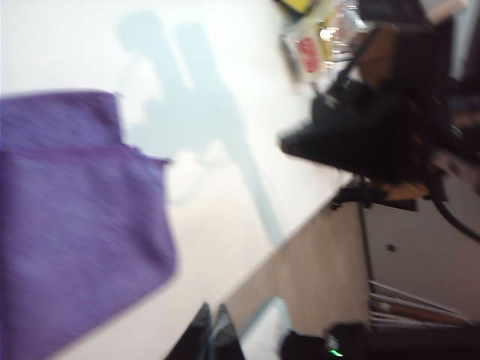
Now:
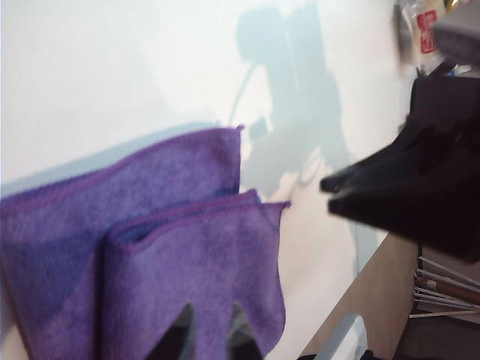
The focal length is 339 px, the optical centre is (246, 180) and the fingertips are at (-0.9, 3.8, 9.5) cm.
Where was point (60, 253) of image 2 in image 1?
out of view
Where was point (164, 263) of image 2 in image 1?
[53, 188]
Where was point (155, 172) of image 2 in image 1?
[40, 116]
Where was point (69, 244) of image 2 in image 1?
out of view
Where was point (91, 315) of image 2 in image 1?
out of view
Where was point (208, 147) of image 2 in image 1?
[90, 107]
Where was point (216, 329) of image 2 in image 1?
[108, 254]
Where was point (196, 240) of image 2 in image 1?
[82, 176]
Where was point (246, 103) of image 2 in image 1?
[136, 89]
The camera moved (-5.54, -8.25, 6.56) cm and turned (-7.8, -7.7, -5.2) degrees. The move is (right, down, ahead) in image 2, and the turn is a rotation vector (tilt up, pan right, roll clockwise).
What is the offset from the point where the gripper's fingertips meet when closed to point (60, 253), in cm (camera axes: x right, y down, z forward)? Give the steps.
Same point in image 1: out of view, so can't triangulate
Depth by eye ≈ 13.5 cm
Right of the camera = (x - centre x) · depth / focal length = (60 - 246) · 13.5 / 339 = -7.4 cm
Down from the camera = (y - centre y) · depth / focal length = (253 - 180) · 13.5 / 339 = 2.9 cm
From the fingertips = (right, down, depth) - fingertips = (-7.4, 2.9, 13.5) - (-0.9, 3.8, 9.5) = (-6.5, -0.9, 4.0) cm
Between the fingers? no
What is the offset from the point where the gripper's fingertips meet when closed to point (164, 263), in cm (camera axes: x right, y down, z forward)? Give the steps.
Same point in image 1: (53, 188)
Lens distortion: small
Without the rotation = (53, 188) rotated by (7.8, 7.7, 5.2) degrees = (110, 128)
Parallax in y = 128 - 263 = -135 px
Pixels from centre = 128 - 180 = -52 px
Depth = (focal length · move down - pixels from centre · move ahead) / parallax = (339 · (-8.25) - (-52) · 6.56) / (-135) = (-2796.75 - (-341.12)) / (-135) = -2455.63 / (-135) = 18.2 cm
Right of the camera = (x - centre x) · depth / focal length = (164 - 246) · 18.2 / 339 = -4.4 cm
Down from the camera = (y - centre y) · depth / focal length = (263 - 180) · 18.2 / 339 = 4.5 cm
From the fingertips = (right, down, depth) - fingertips = (-4.4, 4.5, 18.2) - (-0.9, 3.8, 9.5) = (-3.5, 0.7, 8.7) cm
Between the fingers? no
